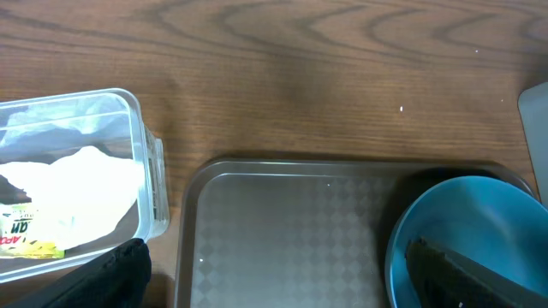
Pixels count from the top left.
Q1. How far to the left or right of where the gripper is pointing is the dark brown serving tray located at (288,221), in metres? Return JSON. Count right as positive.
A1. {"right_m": 0.014}

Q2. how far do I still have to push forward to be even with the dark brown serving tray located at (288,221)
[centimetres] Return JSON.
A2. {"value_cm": 17.3}

